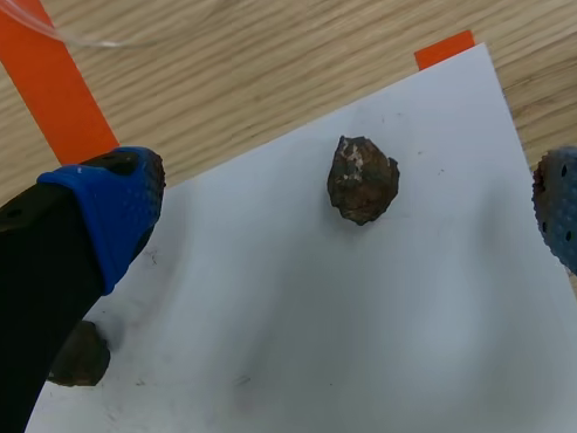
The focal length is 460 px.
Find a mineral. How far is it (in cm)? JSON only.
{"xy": [362, 180], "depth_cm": 13.0}
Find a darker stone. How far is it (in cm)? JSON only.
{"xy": [79, 355], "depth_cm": 14.7}
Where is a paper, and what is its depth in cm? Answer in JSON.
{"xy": [424, 350], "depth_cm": 16.4}
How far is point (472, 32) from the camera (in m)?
0.142
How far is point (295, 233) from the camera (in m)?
0.153
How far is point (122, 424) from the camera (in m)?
0.165
